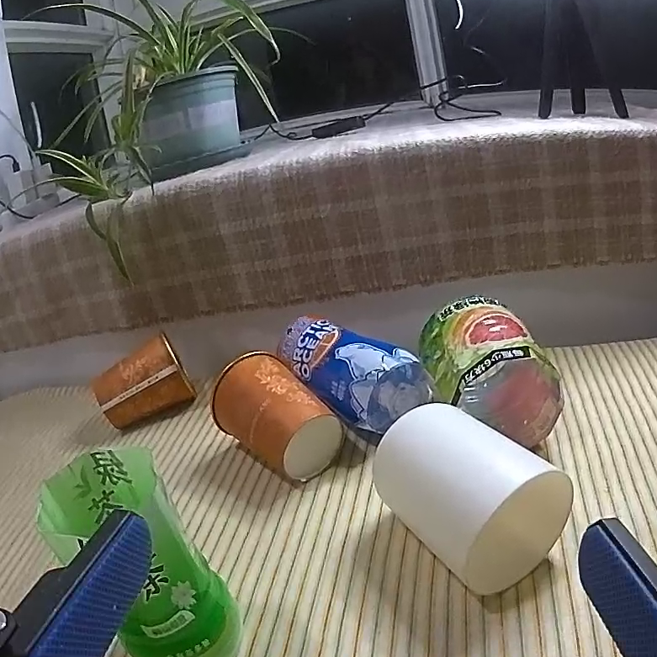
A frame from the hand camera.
With pixel x increasing to the right, is the white cup's x-coordinate minus the image centre's x negative or positive? Format: JSON Answer: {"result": "positive"}
Would choosing the white cup be an error if the request was for whichever of the white cup and the green tea bottle at column 181, row 627 is further left in the image? Format: JSON Answer: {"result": "yes"}
Suppose the picture is drawn on a screen starting at its bottom row. Which shows up first, the green tea bottle at column 181, row 627 or the white cup? Format: JSON Answer: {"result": "the green tea bottle"}
